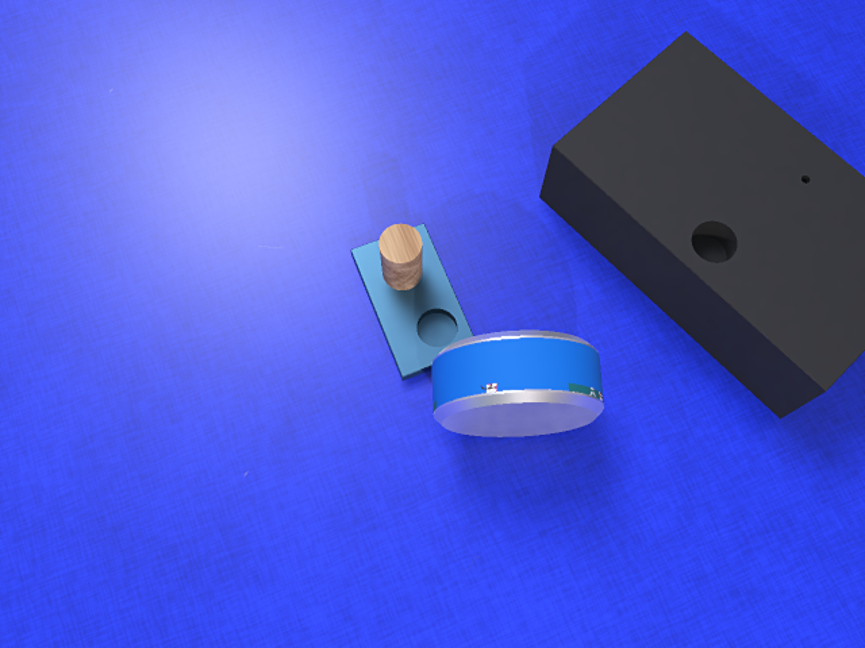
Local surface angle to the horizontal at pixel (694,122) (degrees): 0
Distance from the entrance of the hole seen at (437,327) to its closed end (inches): 0.3
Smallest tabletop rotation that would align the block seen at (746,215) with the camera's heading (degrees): 45
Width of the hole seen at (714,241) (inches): 0.9
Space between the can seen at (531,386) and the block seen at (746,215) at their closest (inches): 2.5
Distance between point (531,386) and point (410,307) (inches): 4.6
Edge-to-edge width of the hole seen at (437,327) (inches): 0.9
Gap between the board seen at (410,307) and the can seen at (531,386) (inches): 0.5
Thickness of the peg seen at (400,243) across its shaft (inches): 0.9
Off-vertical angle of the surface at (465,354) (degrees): 50
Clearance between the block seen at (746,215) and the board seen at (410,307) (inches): 2.8
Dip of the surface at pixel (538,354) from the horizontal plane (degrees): 8
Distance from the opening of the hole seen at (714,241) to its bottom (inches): 0.7
